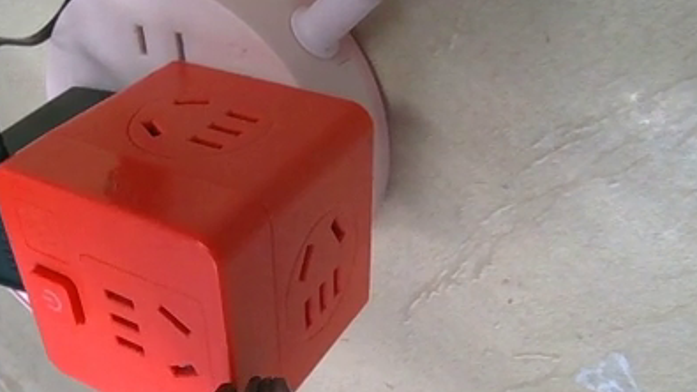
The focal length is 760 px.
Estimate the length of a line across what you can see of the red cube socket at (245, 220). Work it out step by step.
Physical size ≈ 7.7 cm
Edge pixels: (30, 300), (371, 174)
Apparent size = √((371 - 30)² + (300 - 174)²) = 364 px
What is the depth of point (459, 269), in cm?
21.6
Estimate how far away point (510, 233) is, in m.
0.200
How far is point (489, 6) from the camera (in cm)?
17.0
